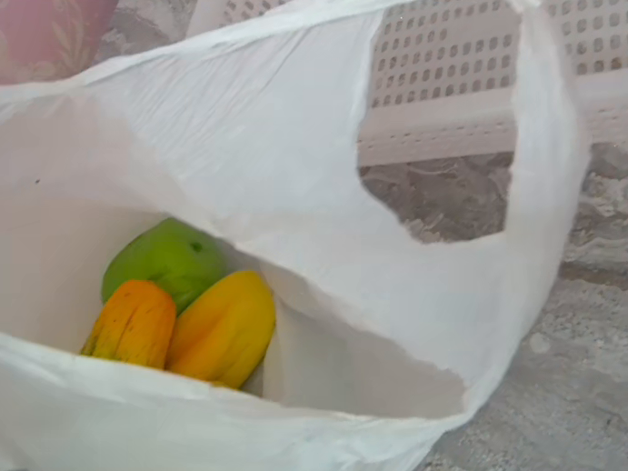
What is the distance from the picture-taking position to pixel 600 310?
1.033 feet

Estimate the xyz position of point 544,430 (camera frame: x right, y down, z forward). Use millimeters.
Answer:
(115, 88, 311)

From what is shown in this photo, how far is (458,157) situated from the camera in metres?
0.39

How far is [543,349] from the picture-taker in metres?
0.32

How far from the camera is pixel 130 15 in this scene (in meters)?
0.70

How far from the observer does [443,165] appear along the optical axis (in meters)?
0.40

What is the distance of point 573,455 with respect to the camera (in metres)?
0.30

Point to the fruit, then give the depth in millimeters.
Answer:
(191,323), 337 millimeters

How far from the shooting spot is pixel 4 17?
69.5 cm

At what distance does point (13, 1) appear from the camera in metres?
0.70
